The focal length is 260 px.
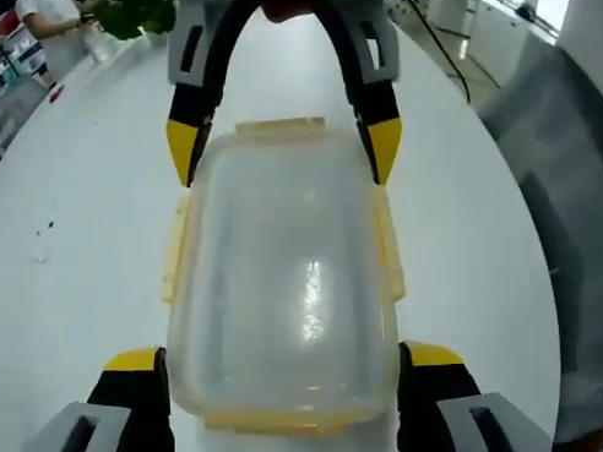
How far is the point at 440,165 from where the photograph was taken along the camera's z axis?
239 millimetres

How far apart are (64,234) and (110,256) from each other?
105 millimetres

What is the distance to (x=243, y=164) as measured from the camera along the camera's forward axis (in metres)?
0.206

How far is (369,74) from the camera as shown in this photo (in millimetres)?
124

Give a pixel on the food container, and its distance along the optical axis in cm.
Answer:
(287, 282), 17.1 cm

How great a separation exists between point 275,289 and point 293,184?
3.24 inches

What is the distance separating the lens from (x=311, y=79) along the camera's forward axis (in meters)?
0.321

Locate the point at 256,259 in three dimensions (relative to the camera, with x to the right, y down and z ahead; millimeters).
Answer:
(-31, 23, 178)

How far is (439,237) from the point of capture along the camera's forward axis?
20.2 cm

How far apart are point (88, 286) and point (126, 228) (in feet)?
0.242

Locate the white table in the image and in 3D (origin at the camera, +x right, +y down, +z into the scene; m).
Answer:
(66,239), at (-0.278, 0.016, 0.215)

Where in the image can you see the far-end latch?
(281,128)

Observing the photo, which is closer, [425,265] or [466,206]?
[425,265]

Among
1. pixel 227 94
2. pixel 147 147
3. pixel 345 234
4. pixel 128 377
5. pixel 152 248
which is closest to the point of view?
pixel 128 377

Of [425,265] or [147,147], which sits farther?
[147,147]

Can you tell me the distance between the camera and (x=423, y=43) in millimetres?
2135

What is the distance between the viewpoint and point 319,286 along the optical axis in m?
0.170

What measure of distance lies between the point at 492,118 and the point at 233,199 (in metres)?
0.361

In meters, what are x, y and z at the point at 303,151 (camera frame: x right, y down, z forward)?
(0.002, -0.062, 0.209)

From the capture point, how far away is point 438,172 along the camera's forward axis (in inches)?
9.27

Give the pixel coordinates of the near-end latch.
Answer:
[281,423]

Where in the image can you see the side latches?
[387, 245]

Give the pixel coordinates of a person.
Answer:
(48, 6)
